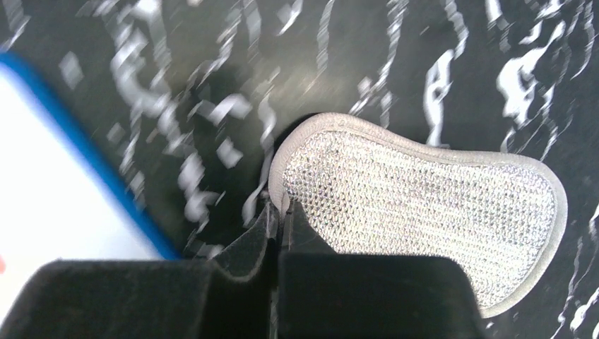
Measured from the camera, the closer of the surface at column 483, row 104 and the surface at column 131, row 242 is the surface at column 131, row 242.
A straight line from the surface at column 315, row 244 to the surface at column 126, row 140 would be nine centimetres long.
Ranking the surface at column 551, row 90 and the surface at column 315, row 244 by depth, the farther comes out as the surface at column 551, row 90.
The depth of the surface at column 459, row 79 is sixteen centimetres.
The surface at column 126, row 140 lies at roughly thirteen centimetres from the camera.
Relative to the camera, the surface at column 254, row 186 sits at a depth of fifteen centimetres.
